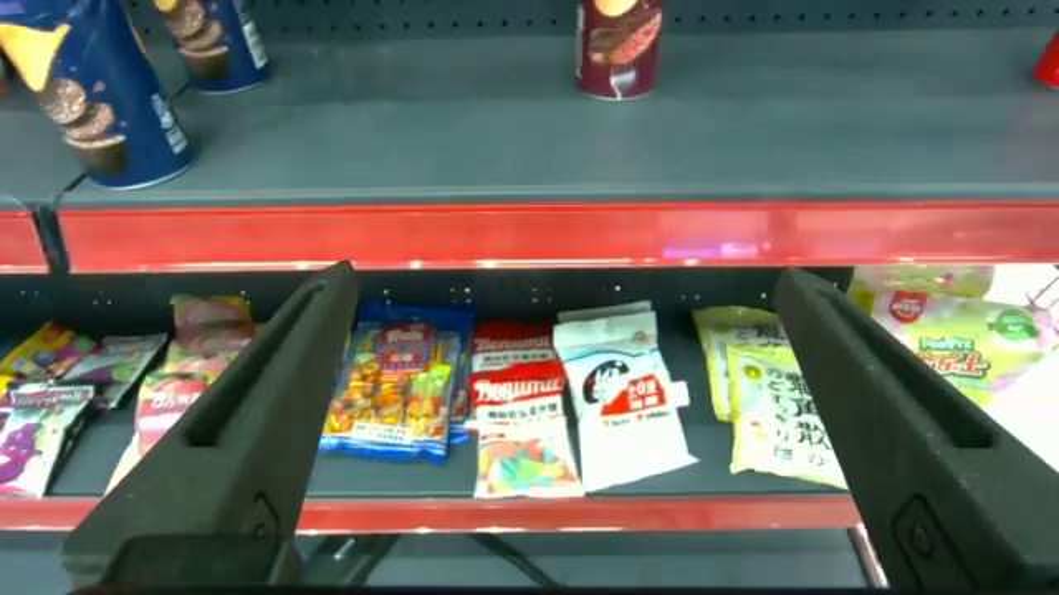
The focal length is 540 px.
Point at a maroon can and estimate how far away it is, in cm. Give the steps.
Position in the image: (604, 47)
Edges: (580, 48), (658, 50)
Size in the image = sqrt((658 - 580)^2 + (50 - 48)^2) = 78 px
Real size: about 6.0 cm
Depth = focal length * real size / size in the image = 540 * 6.0 / 78 = 41.5 cm
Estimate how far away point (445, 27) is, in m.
0.548
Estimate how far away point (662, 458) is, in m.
0.648
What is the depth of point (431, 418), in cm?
67.0
